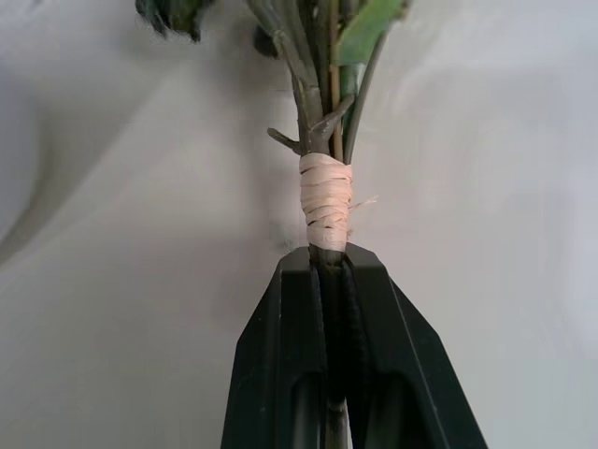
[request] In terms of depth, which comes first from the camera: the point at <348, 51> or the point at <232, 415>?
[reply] point at <232, 415>
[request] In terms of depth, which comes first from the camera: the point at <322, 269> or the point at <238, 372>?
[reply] point at <238, 372>
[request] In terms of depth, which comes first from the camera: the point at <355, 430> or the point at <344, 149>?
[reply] point at <355, 430>
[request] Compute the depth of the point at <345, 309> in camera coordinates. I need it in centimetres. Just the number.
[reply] 7.5
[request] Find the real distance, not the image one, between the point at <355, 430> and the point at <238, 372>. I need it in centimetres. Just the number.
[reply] 2.6
